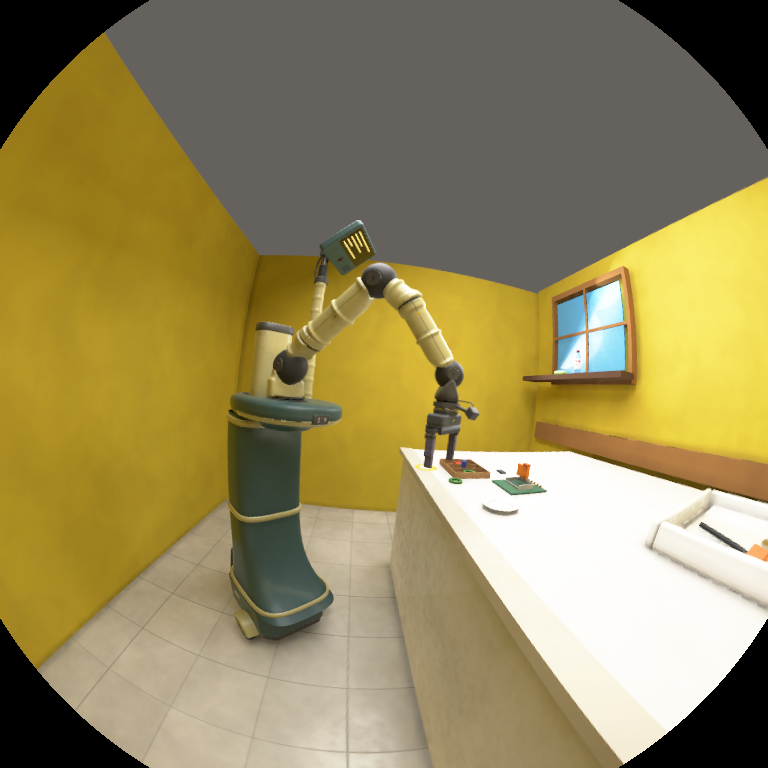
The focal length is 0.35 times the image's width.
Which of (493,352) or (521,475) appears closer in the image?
(521,475)

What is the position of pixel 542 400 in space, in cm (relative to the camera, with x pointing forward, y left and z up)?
(228.1, -151.1, -15.7)

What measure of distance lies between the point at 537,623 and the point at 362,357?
7.131ft

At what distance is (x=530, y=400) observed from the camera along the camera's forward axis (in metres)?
2.432

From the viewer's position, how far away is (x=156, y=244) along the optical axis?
35.04 inches

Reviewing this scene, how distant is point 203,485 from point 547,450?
9.431 feet

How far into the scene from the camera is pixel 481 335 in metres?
2.390

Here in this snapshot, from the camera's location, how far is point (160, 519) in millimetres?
1059

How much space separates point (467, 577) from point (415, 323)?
2.051 ft

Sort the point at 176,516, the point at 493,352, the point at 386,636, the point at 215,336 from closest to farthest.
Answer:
1. the point at 386,636
2. the point at 176,516
3. the point at 215,336
4. the point at 493,352

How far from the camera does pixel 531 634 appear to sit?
224 millimetres

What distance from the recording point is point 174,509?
1217mm

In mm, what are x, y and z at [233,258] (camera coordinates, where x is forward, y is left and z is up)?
(1748, 1184, 987)

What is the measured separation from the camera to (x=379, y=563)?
1.482 metres

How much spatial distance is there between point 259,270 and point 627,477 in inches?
123.00

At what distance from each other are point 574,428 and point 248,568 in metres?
2.307

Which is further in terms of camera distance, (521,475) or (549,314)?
(549,314)

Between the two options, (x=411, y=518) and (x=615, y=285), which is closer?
(x=411, y=518)

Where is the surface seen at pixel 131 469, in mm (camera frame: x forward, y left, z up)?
(882, 1253, -424)

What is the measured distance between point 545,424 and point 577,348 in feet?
2.487

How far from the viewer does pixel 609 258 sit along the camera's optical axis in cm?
138.3

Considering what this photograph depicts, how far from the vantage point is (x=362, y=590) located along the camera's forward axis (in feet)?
3.916

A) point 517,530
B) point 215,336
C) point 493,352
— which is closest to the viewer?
point 517,530
